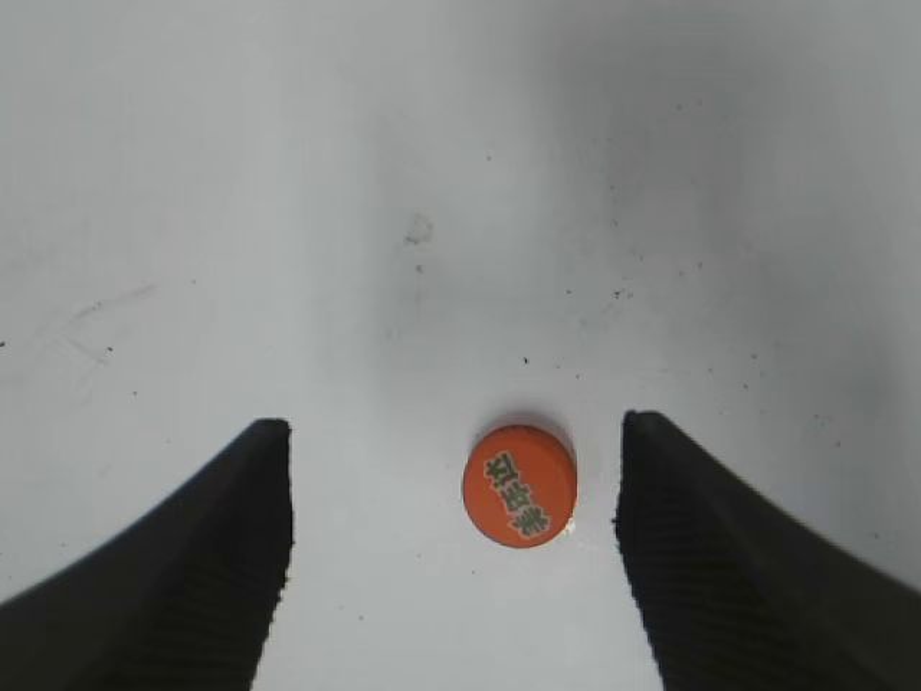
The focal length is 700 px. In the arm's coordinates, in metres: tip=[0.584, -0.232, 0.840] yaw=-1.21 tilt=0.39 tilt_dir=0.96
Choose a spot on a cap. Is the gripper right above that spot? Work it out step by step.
Cap: at (518, 485)
Going straight down, the gripper lands at: (510, 386)
Gap right in the picture ≈ 0.003 m
Gap up in the picture ≈ -0.026 m
Picture right, in the arm's axes = (cos(yaw), sin(yaw)) = (cos(-1.21), sin(-1.21)) = (0.353, -0.936)
Picture up, in the arm's axes = (-sin(yaw), cos(yaw)) = (0.936, 0.353)
Move = gap right * picture right + gap up * picture up = 0.003 * (0.353, -0.936) + (-0.026) * (0.936, 0.353) = (-0.023, -0.012) m
Goal = tip + move = (0.584, -0.232) + (-0.023, -0.012) = (0.561, -0.244) m
Length of the move = sqrt((-0.023)^2 + (-0.012)^2) = 0.026 m
Lined up (within 0.02 m)? 0.026 >= 0.02, so no
